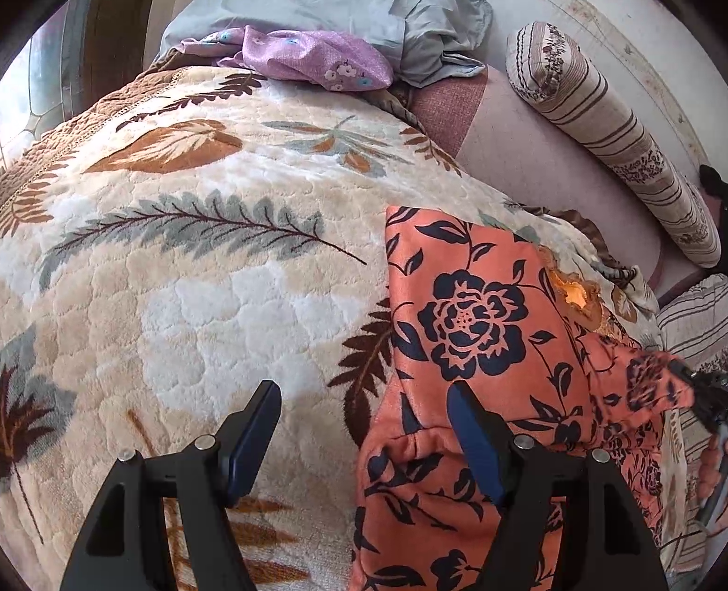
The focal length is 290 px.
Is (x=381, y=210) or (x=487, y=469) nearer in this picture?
(x=487, y=469)

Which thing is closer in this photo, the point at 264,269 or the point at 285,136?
the point at 264,269

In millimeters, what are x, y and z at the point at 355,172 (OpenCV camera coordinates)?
(-8, -124, 270)

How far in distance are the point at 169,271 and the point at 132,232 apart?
0.052 meters

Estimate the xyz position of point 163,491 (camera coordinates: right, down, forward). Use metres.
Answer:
(-0.058, 0.056, 0.053)

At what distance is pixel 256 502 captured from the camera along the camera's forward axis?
95 millimetres

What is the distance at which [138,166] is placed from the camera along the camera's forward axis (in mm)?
182

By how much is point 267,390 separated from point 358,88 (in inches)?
16.31

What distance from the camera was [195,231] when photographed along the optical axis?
0.546ft

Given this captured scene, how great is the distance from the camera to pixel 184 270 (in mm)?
149

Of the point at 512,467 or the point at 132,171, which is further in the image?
the point at 132,171

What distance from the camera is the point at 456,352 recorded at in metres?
0.159

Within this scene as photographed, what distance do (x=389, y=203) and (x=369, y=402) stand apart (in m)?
0.175

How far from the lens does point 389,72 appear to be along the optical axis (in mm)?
325

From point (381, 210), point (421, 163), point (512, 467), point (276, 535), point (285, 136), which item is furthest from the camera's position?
point (421, 163)

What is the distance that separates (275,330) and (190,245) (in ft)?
0.272

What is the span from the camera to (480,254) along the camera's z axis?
191mm

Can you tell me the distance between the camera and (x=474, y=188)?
14.79 inches

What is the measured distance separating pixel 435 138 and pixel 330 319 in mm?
399

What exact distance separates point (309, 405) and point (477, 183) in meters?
0.397

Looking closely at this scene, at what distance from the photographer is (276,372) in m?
0.136

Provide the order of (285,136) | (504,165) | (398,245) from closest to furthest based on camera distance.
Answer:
(398,245), (285,136), (504,165)

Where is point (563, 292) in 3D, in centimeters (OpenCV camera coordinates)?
(22.5, -0.6, 26.9)
